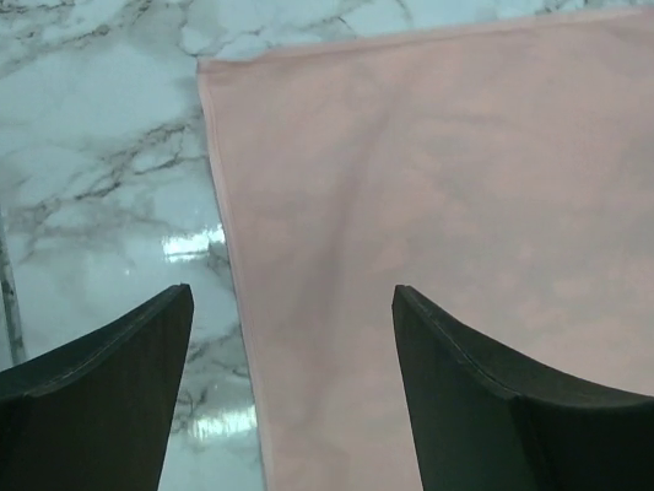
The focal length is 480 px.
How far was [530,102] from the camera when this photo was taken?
34.9 centimetres

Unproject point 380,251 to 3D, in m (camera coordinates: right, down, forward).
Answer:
(0.037, 0.004, 0.335)

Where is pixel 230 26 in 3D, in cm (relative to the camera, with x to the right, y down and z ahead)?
(-6.5, -14.7, 31.7)

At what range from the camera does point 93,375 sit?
3.26 inches

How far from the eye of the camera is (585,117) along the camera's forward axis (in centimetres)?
35.6

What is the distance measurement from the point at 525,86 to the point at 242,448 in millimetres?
324

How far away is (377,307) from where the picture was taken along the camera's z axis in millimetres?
336

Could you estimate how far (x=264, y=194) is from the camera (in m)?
0.323

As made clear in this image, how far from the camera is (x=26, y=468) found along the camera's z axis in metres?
0.064

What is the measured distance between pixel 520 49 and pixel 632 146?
11.2 cm

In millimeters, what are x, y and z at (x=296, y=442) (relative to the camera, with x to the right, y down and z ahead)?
(-21, 135, 330)

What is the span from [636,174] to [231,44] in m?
0.309

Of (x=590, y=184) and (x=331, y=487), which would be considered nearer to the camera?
(x=331, y=487)

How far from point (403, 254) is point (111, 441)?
0.266 meters

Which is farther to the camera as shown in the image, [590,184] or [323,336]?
[590,184]

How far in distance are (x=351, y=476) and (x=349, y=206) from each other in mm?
188

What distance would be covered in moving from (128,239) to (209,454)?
0.154 metres

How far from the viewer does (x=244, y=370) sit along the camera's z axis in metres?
0.324

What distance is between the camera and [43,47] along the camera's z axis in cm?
30.0

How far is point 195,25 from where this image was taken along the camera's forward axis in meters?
0.314
